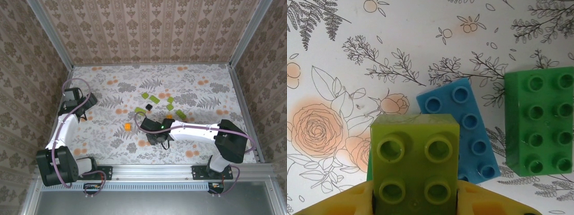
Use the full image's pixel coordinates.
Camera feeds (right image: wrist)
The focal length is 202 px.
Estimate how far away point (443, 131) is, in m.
0.070
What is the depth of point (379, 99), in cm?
13.6
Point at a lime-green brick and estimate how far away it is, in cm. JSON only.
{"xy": [415, 151], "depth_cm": 7.1}
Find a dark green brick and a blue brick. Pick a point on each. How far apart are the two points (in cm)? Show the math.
Dark green brick: at (540, 126), depth ~ 11.6 cm
Blue brick: at (464, 131), depth ~ 11.6 cm
Offset across the image ~ 4.4 cm
Depth offset = 11.6 - 11.6 = 0.0 cm
Total distance = sqrt(offset across the image**2 + depth offset**2) = sqrt(4.4**2 + 0.0**2) = 4.4 cm
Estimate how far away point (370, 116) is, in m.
0.138
